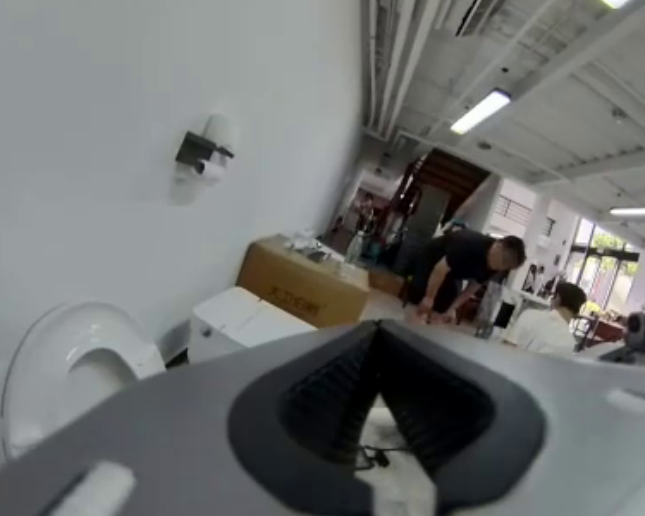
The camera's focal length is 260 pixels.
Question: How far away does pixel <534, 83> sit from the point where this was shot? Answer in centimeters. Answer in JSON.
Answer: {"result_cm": 143.9}

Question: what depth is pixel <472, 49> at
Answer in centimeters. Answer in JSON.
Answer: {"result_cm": 154.1}

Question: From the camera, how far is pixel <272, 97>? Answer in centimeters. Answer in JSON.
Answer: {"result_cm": 105.0}

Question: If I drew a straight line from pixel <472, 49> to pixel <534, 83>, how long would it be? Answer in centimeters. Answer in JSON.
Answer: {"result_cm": 64.7}

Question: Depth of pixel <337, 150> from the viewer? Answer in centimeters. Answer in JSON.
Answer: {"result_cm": 277.3}

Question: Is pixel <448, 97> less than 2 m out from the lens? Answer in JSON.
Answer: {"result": false}

